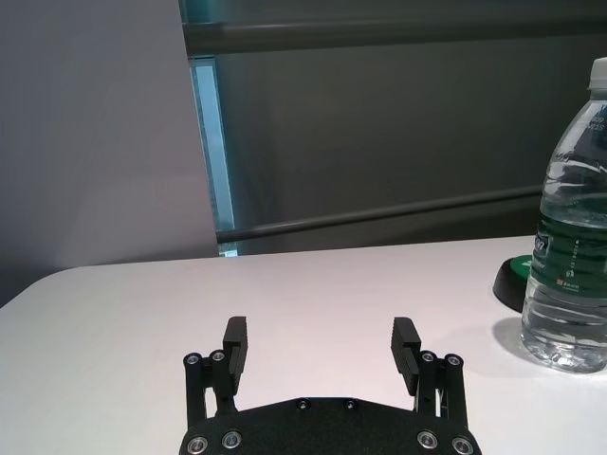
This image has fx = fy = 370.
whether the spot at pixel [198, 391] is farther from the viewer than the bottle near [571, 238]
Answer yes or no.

no

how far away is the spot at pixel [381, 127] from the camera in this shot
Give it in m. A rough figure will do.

0.84 m

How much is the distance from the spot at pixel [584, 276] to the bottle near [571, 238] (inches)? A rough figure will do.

1 in

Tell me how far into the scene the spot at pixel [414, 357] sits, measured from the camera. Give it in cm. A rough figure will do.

15 cm

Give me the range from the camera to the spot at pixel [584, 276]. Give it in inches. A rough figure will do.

10 in

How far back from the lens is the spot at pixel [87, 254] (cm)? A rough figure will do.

52 cm

